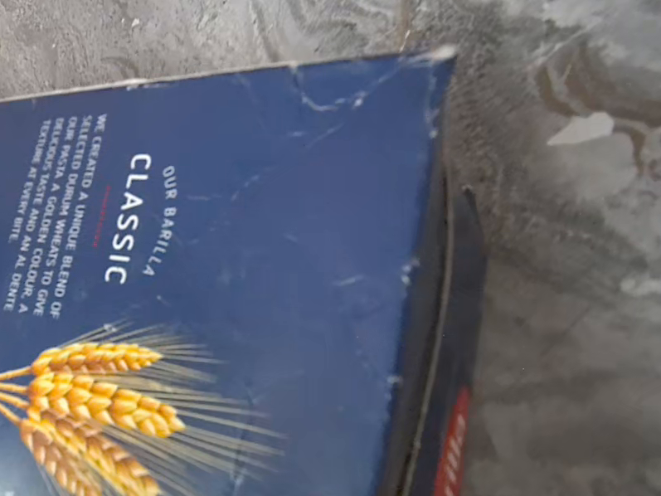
1. Estimate the distance between the camera and the spot at (584, 314). Use inches. Format: JSON
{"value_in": 6.1}
2. please estimate depth for the spot at (580, 330)
Use inches. Format: JSON
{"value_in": 6.0}
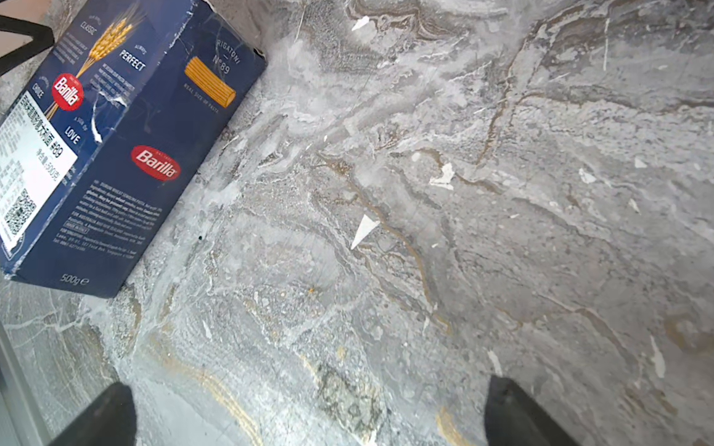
3. Estimate the distance between the camera and the spot at (438, 425). Use inches. Format: JSON
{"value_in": 7.6}
4. please estimate depth for the spot at (79, 132)
Use inches. Format: JSON
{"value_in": 9.0}
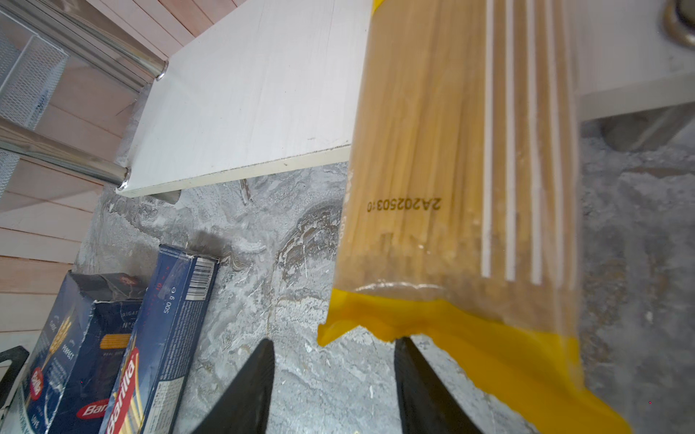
5. Estimate the distance between the camera and the spot at (285, 306). Use inches. Format: JSON
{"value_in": 8.2}
6. please estimate depth for the spot at (232, 336)
Use inches. Format: JSON
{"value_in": 9.1}
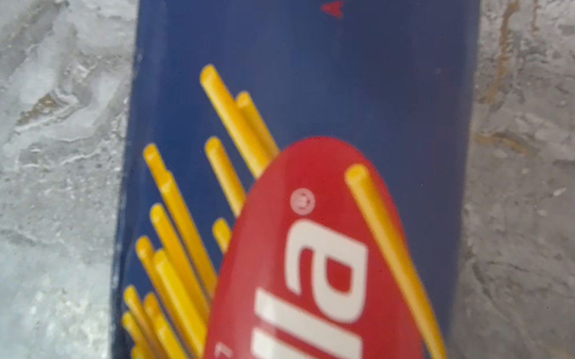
7. Estimate the distance between the camera and the spot at (211, 182). Use inches. Format: JSON
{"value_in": 2.4}
8. please estimate depth for the spot at (538, 318)
Use inches. Format: JSON
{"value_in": 4.4}
